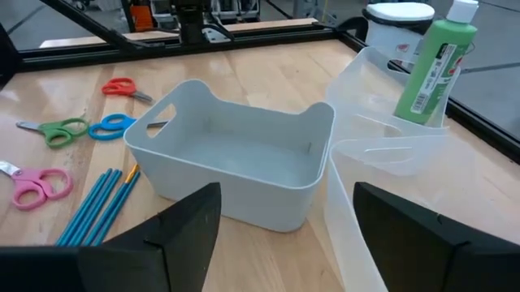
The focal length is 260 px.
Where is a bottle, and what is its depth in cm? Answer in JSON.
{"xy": [450, 35], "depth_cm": 31.7}
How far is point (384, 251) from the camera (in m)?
0.084
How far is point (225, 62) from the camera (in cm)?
56.2
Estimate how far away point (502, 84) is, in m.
2.229
